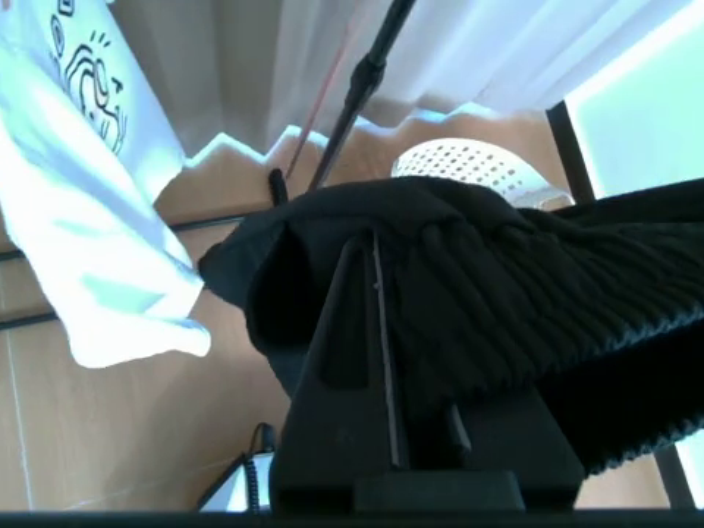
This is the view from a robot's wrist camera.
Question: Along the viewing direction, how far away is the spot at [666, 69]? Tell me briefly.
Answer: Its depth is about 1.18m.

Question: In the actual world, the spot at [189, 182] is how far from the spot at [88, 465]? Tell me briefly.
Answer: It comes to 0.72m.

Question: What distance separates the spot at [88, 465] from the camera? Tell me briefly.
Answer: Somewhere near 1.06m.

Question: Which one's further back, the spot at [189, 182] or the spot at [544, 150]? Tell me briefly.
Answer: The spot at [544, 150] lies farther out.

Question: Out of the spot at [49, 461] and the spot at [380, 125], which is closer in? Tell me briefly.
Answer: The spot at [49, 461] is nearer the lens.

